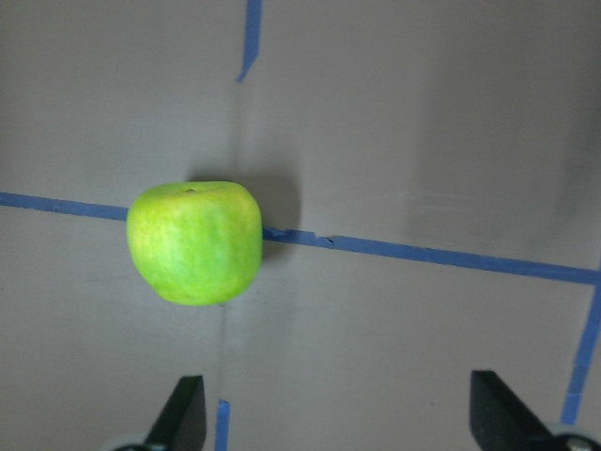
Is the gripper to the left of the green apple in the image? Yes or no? no
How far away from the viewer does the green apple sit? about 9.1 inches
